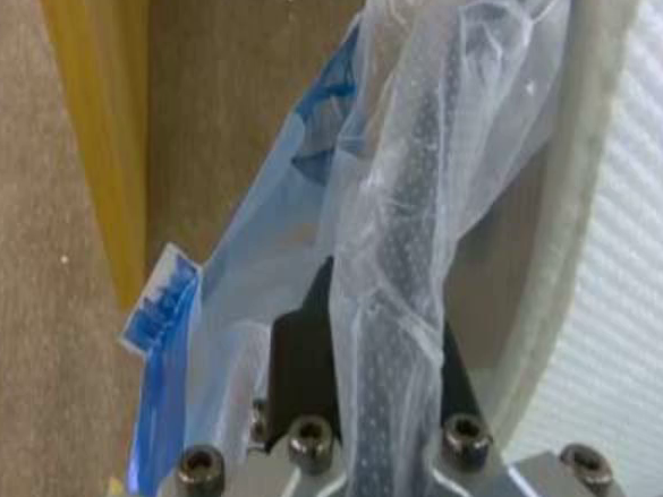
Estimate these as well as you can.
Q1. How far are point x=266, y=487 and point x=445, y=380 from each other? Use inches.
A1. ~1.7 inches

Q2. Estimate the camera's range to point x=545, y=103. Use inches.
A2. Somewhere near 5.4 inches.

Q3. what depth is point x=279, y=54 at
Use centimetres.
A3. I'd say 69.4 centimetres.

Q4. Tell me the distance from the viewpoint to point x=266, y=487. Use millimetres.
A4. Roughly 84 millimetres from the viewpoint.

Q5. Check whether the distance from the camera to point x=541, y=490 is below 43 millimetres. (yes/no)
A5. no

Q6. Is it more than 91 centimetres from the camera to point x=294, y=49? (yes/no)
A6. no

